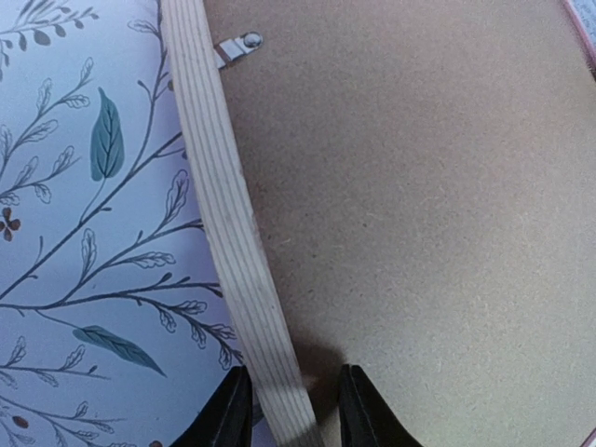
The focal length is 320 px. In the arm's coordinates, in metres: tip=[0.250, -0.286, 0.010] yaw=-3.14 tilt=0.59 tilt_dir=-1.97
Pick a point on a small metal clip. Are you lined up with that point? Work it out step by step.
Small metal clip: pixel (228, 51)
Spot straight below the gripper: (296, 379)
Gap right in the picture ≈ -0.024 m
Gap up in the picture ≈ 0.111 m
Picture right, in the arm's axes = (cos(yaw), sin(yaw)) = (cos(-3.14), sin(-3.14)) = (-1.000, -0.002)
Picture up, in the arm's axes = (-sin(yaw), cos(yaw)) = (0.002, -1.000)
Move = gap right * picture right + gap up * picture up = -0.024 * (-1.000, -0.002) + 0.111 * (0.002, -1.000) = (0.024, -0.111) m
Target = tip + move = (0.250, -0.286) + (0.024, -0.111) = (0.274, -0.397) m
Length of the move = sqrt(0.024^2 + (-0.111)^2) = 0.114 m
Lined up (within 0.02 m)? 0.114 >= 0.02, so no
